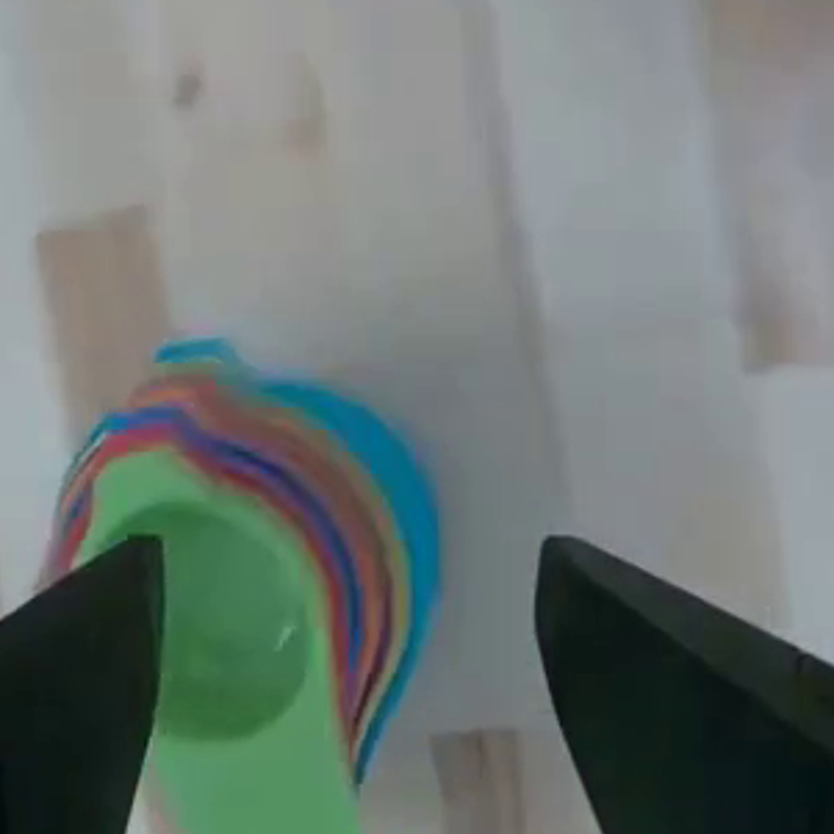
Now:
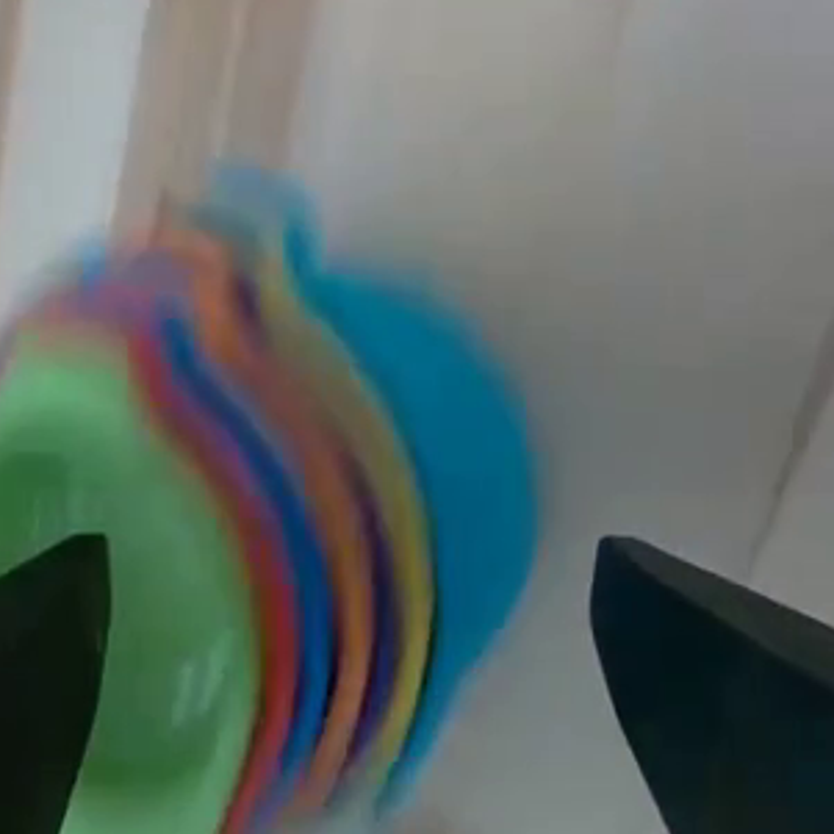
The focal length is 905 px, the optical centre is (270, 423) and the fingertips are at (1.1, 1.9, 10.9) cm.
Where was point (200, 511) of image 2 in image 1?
[269, 535]
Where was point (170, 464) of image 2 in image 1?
[240, 506]
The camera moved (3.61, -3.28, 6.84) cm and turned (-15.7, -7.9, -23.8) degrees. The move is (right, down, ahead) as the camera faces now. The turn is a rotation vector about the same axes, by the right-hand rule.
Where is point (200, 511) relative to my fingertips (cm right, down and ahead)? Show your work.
Match in image 1: (269, 535)
Lens distortion: small
Without the rotation = (269, 535) rotated by (15.7, 7.9, 23.8) degrees = (398, 308)
Shift in y = 308 − 511 = -203 px
Pixels from centre = 308 − 423 = -115 px
Depth = (focal length × move down − pixels from centre × move ahead) / shift = (905 × (-3.28) − (-115) × 6.84) / (-203) = (-2968.4 − (-786.6)) / (-203) = -2181.8 / (-203) = 10.7 cm
Right of the camera = (x − centre x) × depth / focal length = (200 − 270) × 10.7 / 905 = -0.8 cm
Down from the camera = (y − centre y) × depth / focal length = (511 − 423) × 10.7 / 905 = 1.0 cm
Offset = (right, down, depth) − fingertips = (-0.8, 1.0, 10.7) − (1.1, 1.9, 10.9) = (-1.9, -0.9, -0.2) cm
Is that point where the fingertips would close? yes
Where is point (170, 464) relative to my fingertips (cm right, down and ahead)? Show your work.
Match in image 1: (240, 506)
Lens distortion: small
Without the rotation = (240, 506) rotated by (15.7, 7.9, 23.8) degrees = (383, 269)
Shift in x = 383 − 170 = 213 px
Pixels from centre = 383 − 270 = 113 px
Depth = (focal length × move right − pixels from centre × move ahead) / shift = (905 × 3.61 − 113 × 6.84) / 213 = (3267.05 − 772.92) / 213 = 2494.13 / 213 = 11.7 cm
Right of the camera = (x − centre x) × depth / focal length = (170 − 270) × 11.7 / 905 = -1.3 cm
Down from the camera = (y − centre y) × depth / focal length = (464 − 423) × 11.7 / 905 = 0.5 cm
Offset = (right, down, depth) − fingertips = (-1.3, 0.5, 11.7) − (1.1, 1.9, 10.9) = (-2.4, -1.4, 0.8) cm
Is that point where the fingertips would close? maybe
